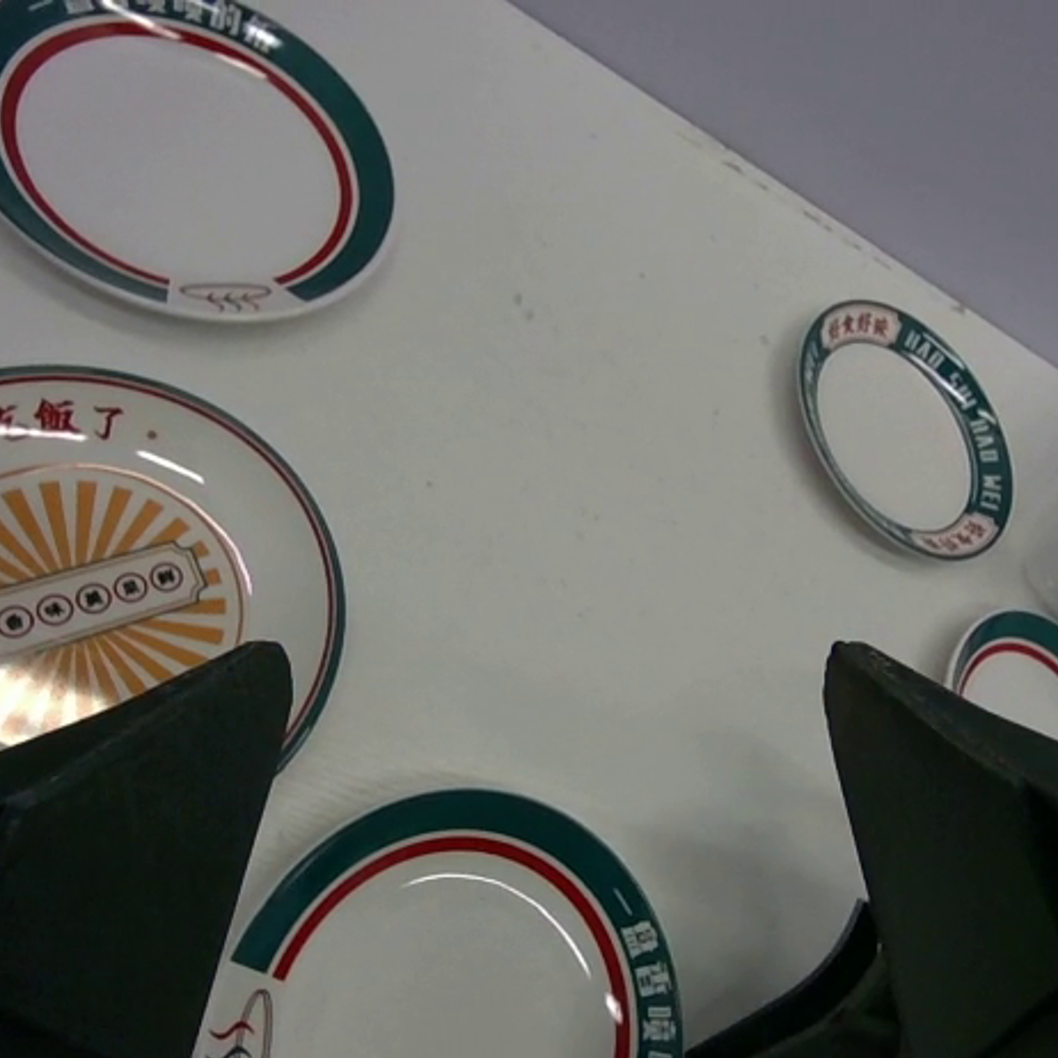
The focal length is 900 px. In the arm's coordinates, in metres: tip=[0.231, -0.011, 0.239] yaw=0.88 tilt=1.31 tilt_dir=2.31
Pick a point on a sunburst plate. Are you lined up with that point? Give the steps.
Sunburst plate: at (60, 585)
Spot straight below the gripper: (287, 816)
Gap right in the image: about -0.097 m
Gap up in the image: about 0.082 m
Image right, in the arm's axes = (cos(yaw), sin(yaw)) = (cos(0.88), sin(0.88)) = (0.637, 0.771)
Image up, in the arm's axes = (-sin(yaw), cos(yaw)) = (-0.771, 0.637)
Move = gap right * image right + gap up * image up = -0.097 * (0.637, 0.771) + 0.082 * (-0.771, 0.637) = (-0.125, -0.023) m
Goal = tip + move = (0.231, -0.011) + (-0.125, -0.023) = (0.106, -0.034) m
Distance to move = sqrt((-0.125)^2 + (-0.023)^2) = 0.127 m
Lined up (within 0.02 m)? 0.127 >= 0.02, so no
